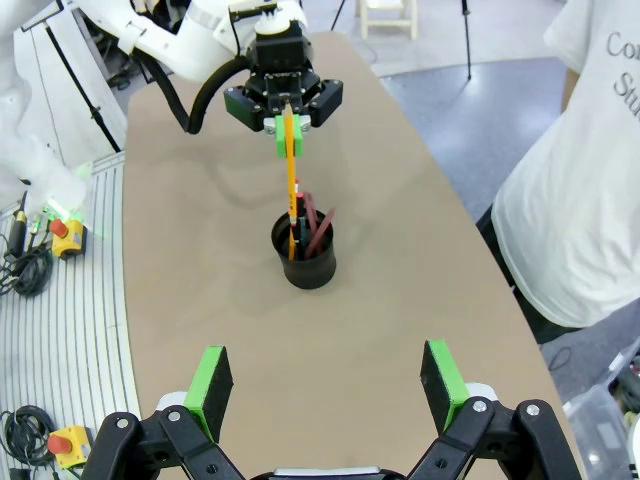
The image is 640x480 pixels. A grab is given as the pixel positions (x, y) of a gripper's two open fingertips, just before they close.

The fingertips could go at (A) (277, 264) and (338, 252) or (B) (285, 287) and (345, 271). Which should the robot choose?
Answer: A

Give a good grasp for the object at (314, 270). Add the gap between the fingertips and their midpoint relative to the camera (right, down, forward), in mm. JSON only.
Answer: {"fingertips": [[281, 274], [340, 256]], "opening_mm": 84, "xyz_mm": [-13, 24, 498]}

